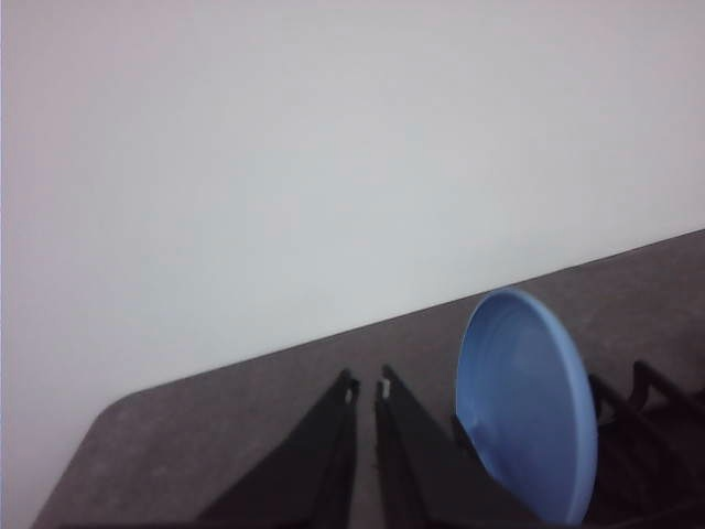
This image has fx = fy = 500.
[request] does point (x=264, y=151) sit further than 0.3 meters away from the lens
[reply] Yep
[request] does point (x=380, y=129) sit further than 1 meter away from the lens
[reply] Nope
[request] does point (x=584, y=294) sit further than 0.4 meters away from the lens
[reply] Yep
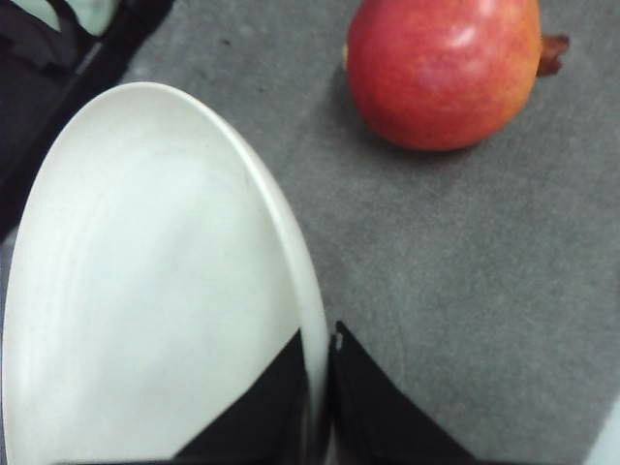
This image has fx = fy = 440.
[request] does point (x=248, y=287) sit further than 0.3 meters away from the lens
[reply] Nope
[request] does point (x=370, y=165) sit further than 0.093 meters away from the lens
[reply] Yep
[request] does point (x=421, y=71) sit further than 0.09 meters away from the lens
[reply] Yep
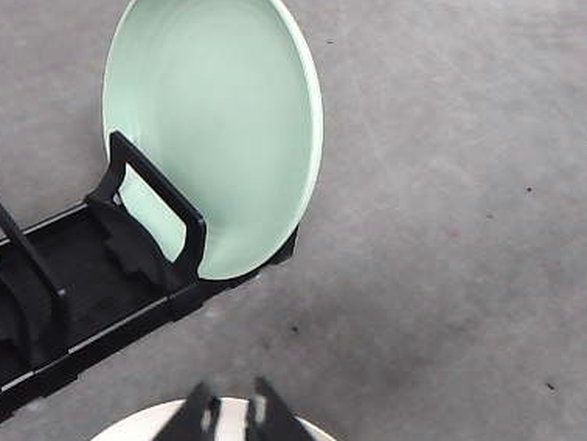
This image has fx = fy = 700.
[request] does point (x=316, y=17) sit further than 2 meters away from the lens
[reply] Nope
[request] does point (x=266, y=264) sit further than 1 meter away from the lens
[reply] Nope
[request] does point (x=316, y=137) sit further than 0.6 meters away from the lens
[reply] Nope
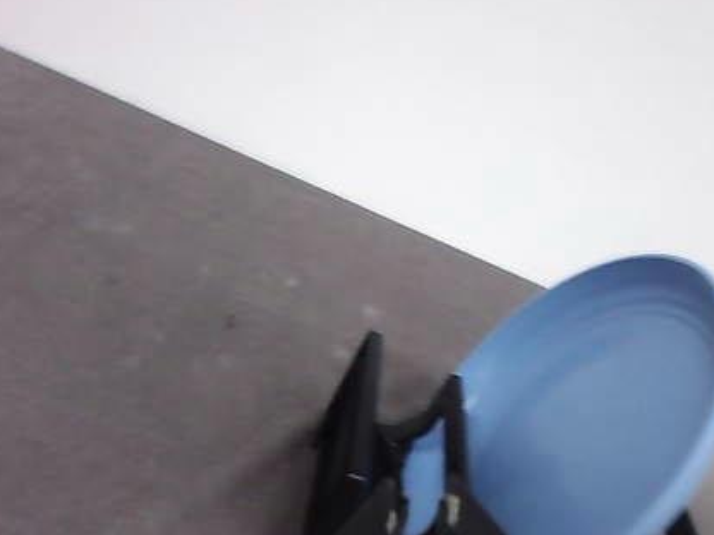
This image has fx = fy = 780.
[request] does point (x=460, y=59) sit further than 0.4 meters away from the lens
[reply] Yep
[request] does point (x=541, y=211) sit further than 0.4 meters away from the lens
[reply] Yep
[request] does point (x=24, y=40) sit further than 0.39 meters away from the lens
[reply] Yep
